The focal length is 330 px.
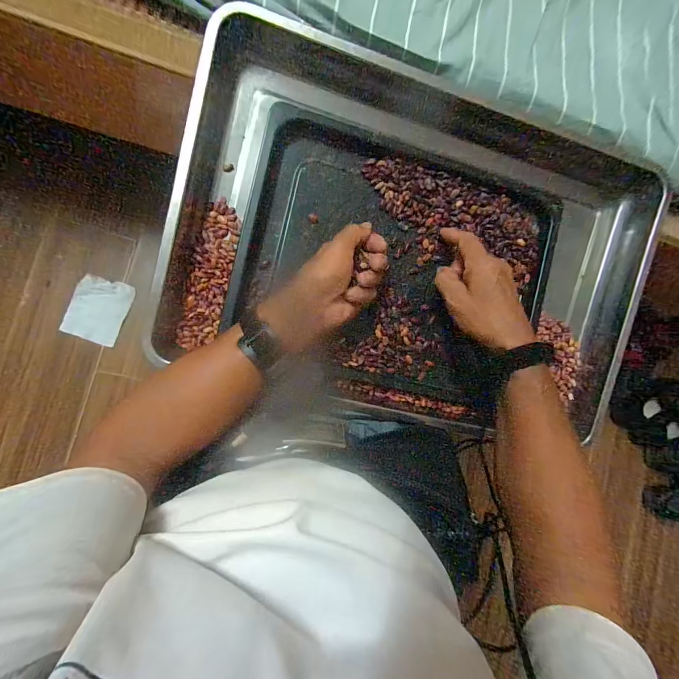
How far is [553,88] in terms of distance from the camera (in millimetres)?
410

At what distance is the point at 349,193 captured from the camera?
40.9 cm

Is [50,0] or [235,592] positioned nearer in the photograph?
[235,592]

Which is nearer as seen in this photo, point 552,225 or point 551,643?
point 551,643

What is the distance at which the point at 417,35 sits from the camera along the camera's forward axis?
37.4 centimetres

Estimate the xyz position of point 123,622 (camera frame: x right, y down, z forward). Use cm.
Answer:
(-11.9, 15.5, 18.1)

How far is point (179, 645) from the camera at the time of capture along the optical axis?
7.18 inches

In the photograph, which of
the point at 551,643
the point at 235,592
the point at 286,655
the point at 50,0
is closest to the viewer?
the point at 286,655

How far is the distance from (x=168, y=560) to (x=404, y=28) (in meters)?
0.56

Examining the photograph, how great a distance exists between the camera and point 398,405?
423mm

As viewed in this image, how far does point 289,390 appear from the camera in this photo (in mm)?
336

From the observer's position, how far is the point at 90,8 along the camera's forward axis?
0.36 metres

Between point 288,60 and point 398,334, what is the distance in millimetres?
349

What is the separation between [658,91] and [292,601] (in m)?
0.71

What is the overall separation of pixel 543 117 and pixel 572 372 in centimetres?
34.0

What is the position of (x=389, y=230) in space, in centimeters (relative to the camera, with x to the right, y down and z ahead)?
(6.3, -14.0, 41.8)

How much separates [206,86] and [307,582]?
18.09 inches

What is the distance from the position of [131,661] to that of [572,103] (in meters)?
0.66

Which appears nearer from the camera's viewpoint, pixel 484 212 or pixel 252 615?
pixel 252 615

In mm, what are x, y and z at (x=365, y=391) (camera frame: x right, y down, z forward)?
(32, 63, 415)

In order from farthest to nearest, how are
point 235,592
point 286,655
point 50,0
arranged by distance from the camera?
point 50,0
point 235,592
point 286,655

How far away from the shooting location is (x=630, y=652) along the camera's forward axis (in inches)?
9.02

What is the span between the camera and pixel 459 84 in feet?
1.28
